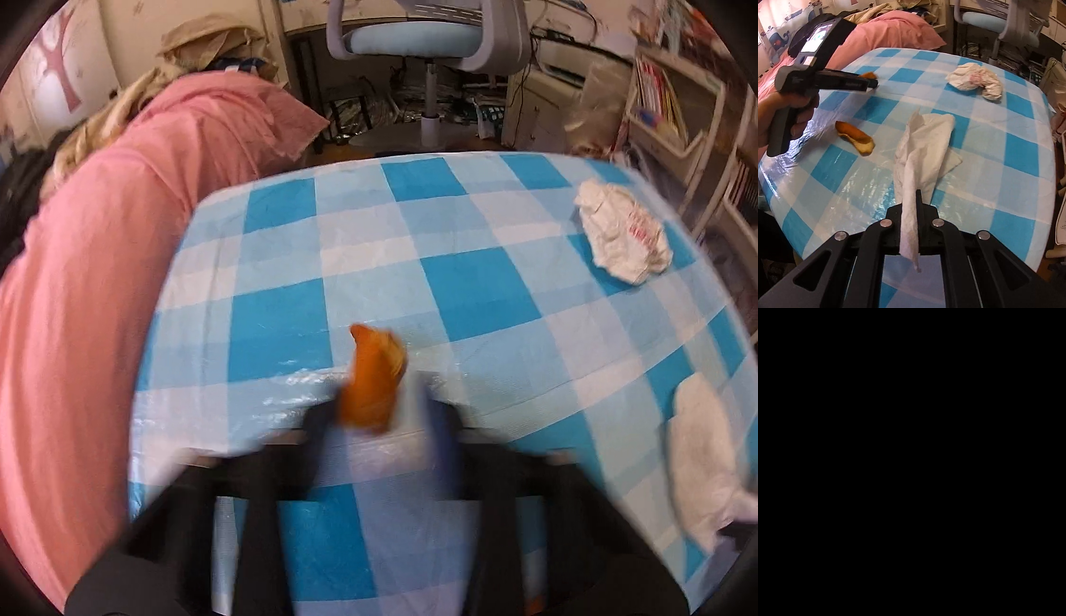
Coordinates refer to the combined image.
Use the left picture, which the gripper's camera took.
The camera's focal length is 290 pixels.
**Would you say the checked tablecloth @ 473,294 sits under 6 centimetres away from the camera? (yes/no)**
no

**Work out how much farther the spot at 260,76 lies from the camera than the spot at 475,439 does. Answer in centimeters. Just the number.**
35.5

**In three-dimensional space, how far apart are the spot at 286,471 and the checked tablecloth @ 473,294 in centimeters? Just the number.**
12.2

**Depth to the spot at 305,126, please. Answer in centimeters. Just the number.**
49.3

